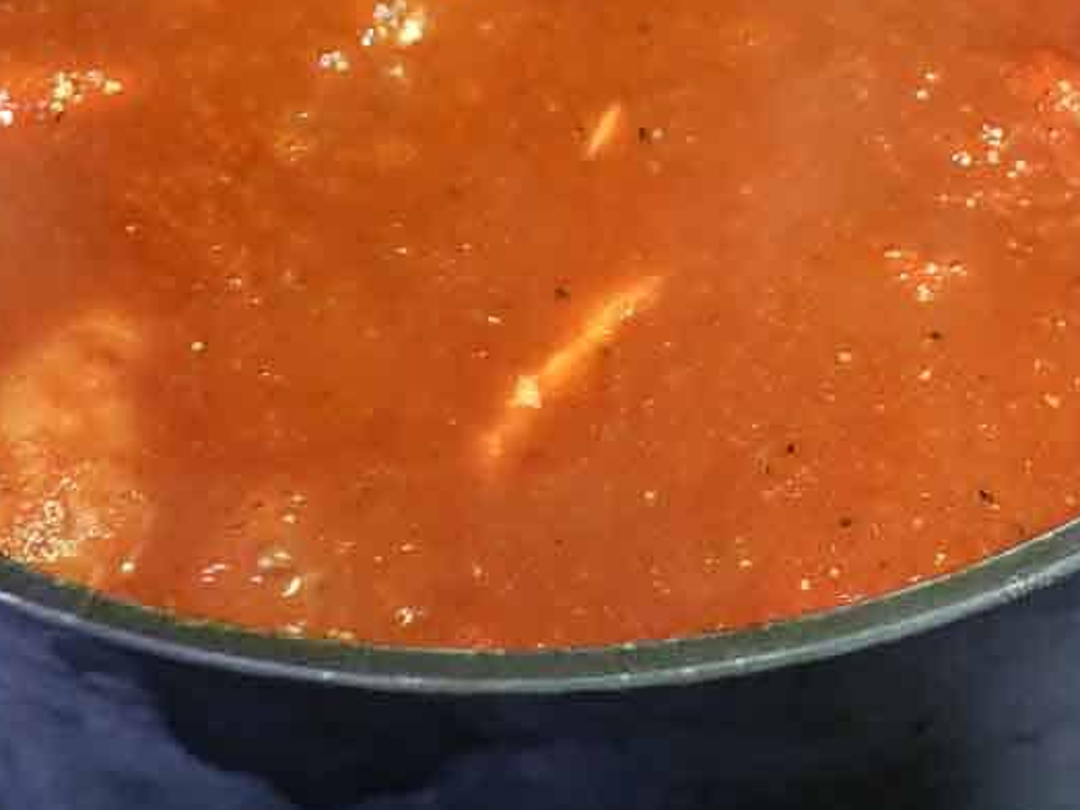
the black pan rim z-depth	39.0 cm
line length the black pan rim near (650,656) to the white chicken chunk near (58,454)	9.5 cm
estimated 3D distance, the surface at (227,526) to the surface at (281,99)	6.7 cm
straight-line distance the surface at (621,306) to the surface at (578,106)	3.4 cm
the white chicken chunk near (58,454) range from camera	46.3 cm
